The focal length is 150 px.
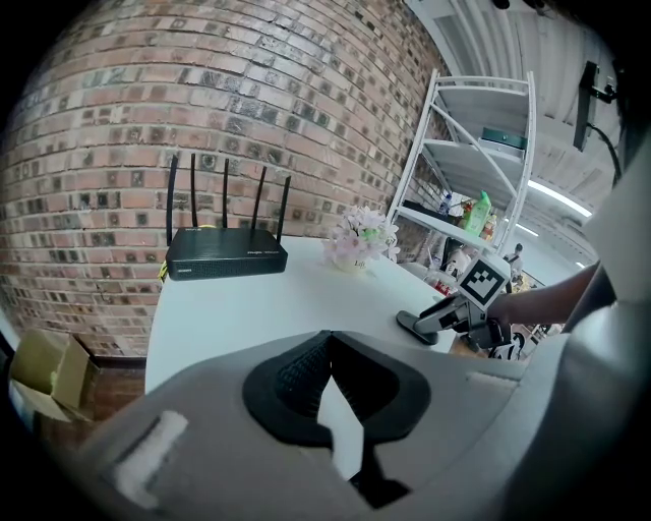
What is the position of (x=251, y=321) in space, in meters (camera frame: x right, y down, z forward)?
(-0.119, 0.102, 0.214)

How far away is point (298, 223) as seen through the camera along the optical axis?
0.604 metres

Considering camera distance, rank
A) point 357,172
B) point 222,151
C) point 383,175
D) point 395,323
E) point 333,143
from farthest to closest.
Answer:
point 383,175 > point 357,172 > point 333,143 > point 222,151 > point 395,323

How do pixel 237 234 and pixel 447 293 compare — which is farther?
pixel 447 293

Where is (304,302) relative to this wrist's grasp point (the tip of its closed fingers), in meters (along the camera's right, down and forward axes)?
(-0.054, 0.040, 0.182)

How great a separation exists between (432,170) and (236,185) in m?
1.318

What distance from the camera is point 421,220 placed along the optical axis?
72.3 centimetres

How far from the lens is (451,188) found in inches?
47.19

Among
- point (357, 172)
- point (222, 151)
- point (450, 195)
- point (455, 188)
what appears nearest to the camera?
point (222, 151)

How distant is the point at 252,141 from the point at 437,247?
2217 mm

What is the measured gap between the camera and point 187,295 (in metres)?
0.200

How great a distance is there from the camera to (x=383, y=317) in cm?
31.8

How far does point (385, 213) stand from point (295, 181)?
59.3 centimetres

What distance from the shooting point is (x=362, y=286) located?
0.420 m

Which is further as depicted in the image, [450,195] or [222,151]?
[450,195]

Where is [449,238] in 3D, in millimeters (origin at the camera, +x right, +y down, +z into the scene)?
(1563, -215, 1691)

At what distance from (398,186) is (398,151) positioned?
20.9 cm

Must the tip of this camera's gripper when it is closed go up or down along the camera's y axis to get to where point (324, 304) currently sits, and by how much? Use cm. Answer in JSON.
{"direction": "down", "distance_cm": 4.8}

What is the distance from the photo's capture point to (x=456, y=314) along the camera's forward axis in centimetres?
20.8

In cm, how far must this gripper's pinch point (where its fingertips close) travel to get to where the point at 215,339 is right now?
17.8

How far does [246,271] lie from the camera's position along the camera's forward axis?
0.973 feet

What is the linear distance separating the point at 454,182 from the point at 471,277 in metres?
1.356

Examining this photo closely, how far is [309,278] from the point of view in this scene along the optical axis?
378mm

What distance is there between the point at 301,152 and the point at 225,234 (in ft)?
1.217

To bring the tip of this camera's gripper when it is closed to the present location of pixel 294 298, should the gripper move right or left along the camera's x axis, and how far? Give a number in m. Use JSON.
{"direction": "left", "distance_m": 0.075}

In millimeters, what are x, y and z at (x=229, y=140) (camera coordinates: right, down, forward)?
(-285, -330, 337)

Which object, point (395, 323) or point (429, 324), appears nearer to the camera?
point (429, 324)
